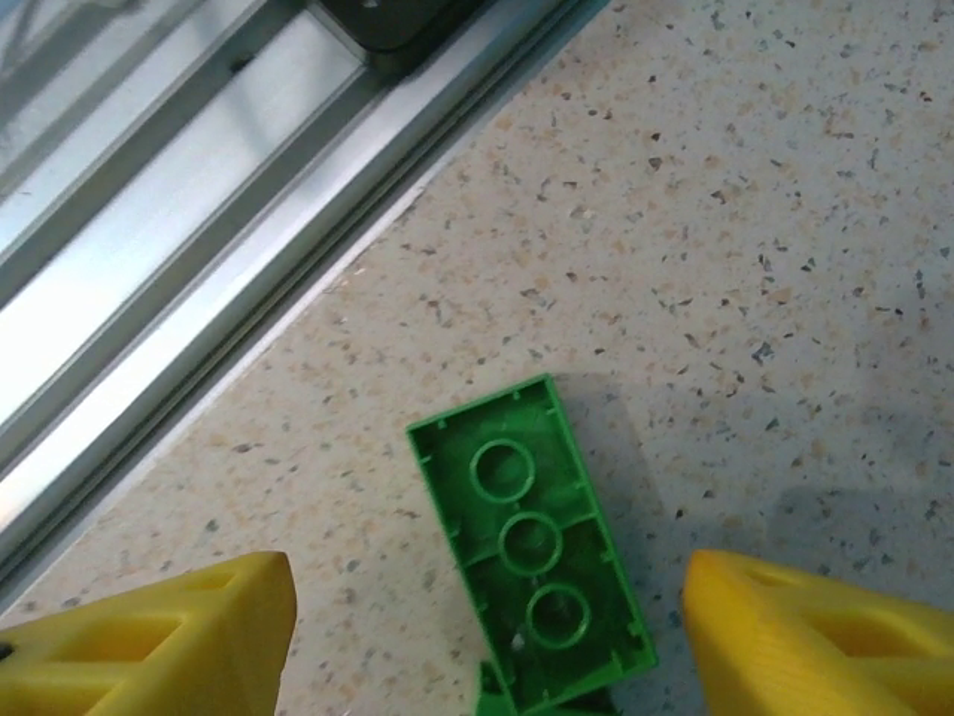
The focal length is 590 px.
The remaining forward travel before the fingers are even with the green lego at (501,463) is 3.4 centimetres.
